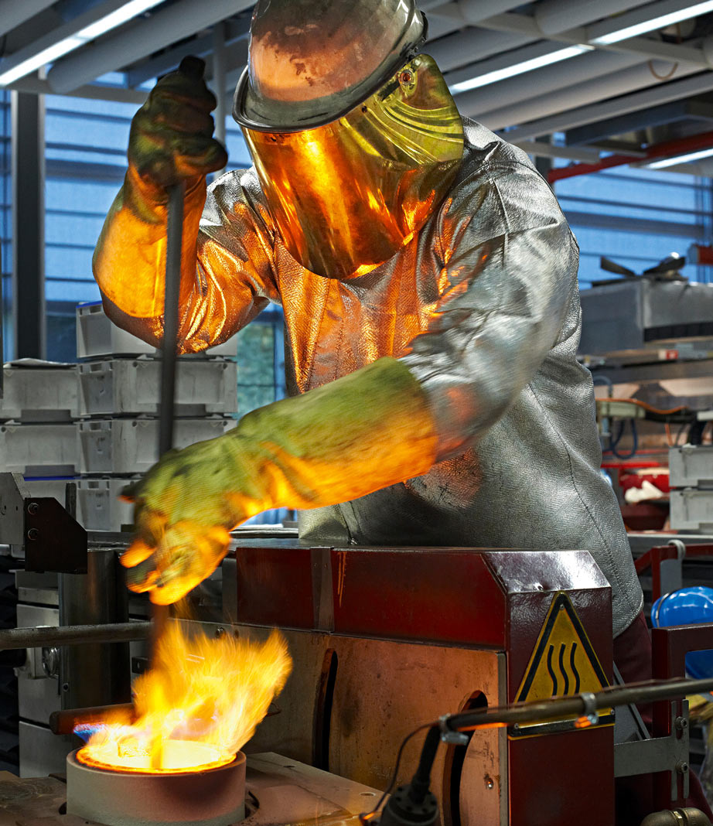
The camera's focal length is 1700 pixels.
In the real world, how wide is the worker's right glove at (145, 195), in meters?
0.121 m
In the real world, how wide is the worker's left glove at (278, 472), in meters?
0.126 m
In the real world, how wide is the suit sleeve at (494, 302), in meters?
0.163 m
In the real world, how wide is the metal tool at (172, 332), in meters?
0.018 m
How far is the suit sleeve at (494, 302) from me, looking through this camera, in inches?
87.9 in
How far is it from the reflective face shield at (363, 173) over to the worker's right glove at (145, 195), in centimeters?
33.0 cm
